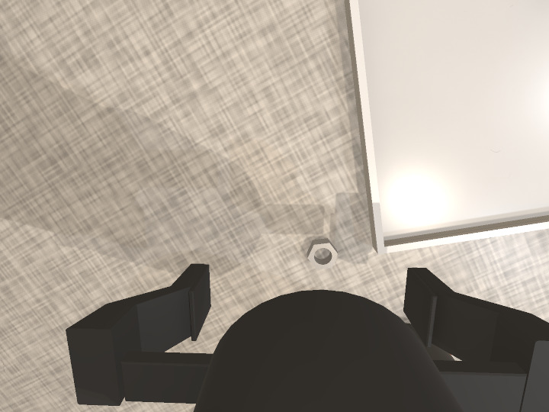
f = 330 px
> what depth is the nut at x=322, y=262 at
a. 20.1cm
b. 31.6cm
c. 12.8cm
a
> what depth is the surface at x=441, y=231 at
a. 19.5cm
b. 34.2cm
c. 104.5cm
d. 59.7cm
a
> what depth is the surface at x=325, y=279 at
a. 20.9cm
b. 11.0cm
a
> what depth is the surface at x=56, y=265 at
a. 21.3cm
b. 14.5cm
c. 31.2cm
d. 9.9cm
a
